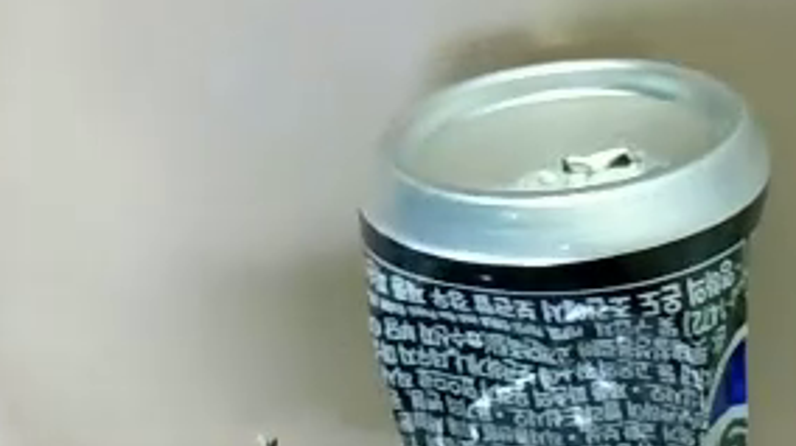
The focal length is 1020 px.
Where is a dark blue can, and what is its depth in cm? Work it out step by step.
Pixel: (567, 374)
Edges: (399, 427), (746, 427)
Size in pixels = 746 - 399 = 347 px
Physical size: about 4.3 cm
Depth = focal length * physical size / size in pixels = 1020 * 4.3 / 347 = 12.6 cm
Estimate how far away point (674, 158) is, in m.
0.114
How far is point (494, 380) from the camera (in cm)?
11.7
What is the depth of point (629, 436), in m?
0.118
